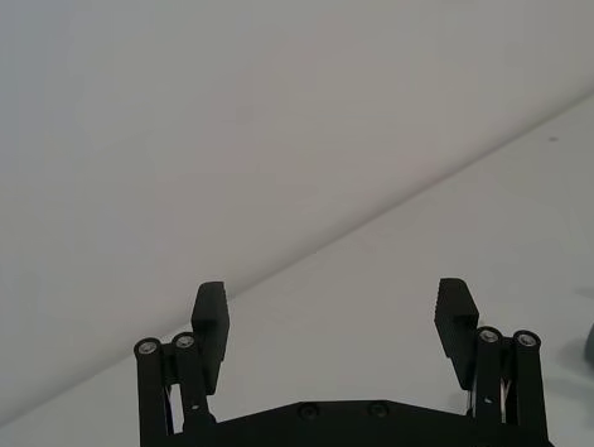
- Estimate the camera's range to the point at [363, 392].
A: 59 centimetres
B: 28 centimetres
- B: 28 centimetres
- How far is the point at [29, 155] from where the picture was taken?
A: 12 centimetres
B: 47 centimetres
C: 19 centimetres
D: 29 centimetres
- D: 29 centimetres
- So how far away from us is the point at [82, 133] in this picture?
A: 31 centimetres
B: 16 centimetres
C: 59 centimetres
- A: 31 centimetres
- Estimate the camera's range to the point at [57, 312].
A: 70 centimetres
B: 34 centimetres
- B: 34 centimetres
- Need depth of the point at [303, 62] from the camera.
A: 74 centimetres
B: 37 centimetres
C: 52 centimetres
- B: 37 centimetres
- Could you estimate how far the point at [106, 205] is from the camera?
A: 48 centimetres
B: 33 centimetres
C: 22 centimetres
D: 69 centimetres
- B: 33 centimetres
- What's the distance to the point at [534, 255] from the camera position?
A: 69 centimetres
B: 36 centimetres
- B: 36 centimetres
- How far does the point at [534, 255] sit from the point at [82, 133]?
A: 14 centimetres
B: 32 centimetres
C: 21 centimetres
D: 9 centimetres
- B: 32 centimetres
